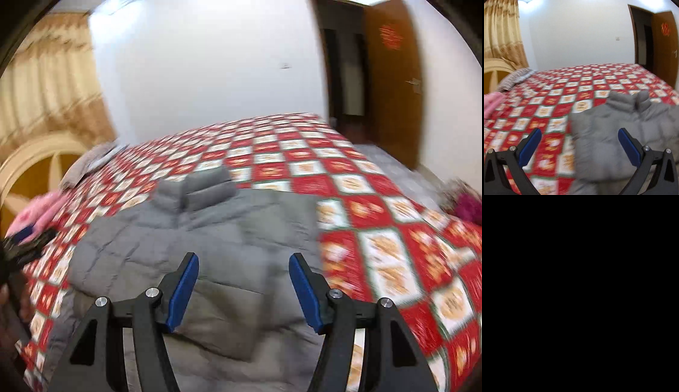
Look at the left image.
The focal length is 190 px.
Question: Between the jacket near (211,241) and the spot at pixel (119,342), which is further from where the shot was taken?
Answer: jacket near (211,241)

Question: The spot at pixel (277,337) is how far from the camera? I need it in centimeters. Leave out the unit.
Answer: 14.6

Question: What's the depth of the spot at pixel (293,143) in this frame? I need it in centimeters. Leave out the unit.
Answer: 61.5

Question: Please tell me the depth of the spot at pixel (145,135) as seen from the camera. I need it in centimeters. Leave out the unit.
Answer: 211.9

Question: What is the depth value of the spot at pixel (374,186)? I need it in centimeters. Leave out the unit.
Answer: 35.0

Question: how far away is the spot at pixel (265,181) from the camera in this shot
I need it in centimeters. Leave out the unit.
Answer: 44.3

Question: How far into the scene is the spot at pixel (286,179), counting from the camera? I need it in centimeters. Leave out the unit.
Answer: 43.1

